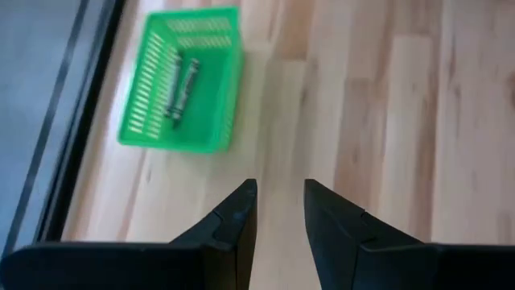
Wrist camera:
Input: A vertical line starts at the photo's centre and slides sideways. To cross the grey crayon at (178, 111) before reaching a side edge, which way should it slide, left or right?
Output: Left.
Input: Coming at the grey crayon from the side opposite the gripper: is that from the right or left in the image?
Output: Left.
